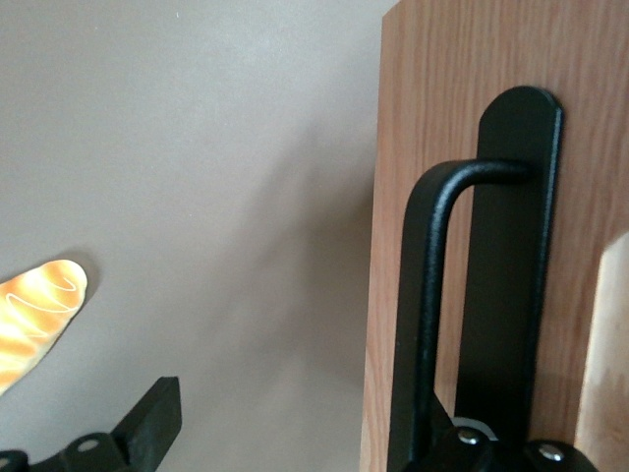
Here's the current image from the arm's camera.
Input: camera distance: the spot at <400, 126> less than the spot at <219, 149>?
Output: yes
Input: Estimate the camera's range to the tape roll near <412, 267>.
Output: not in view
